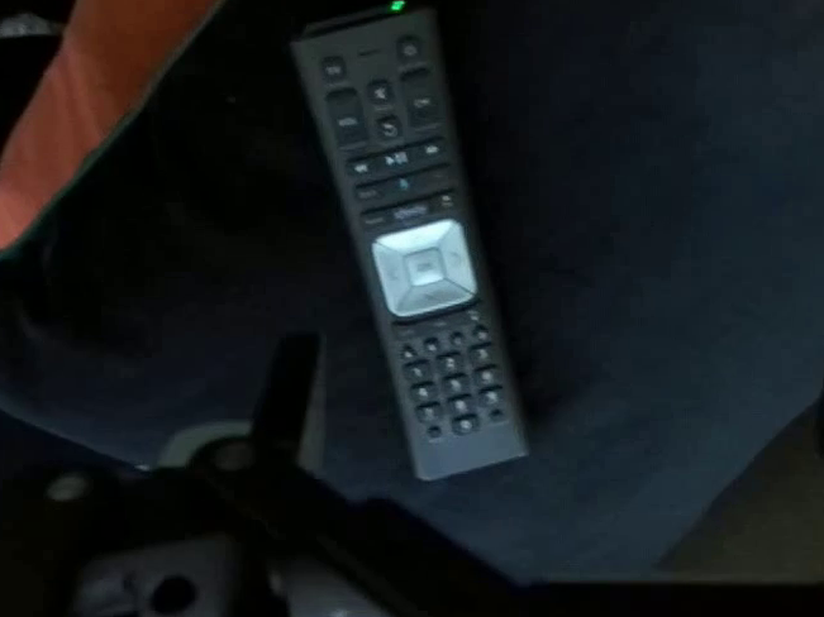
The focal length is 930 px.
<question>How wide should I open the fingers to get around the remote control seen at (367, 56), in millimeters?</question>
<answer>44 mm</answer>
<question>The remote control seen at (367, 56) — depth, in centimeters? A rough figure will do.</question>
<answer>31 cm</answer>
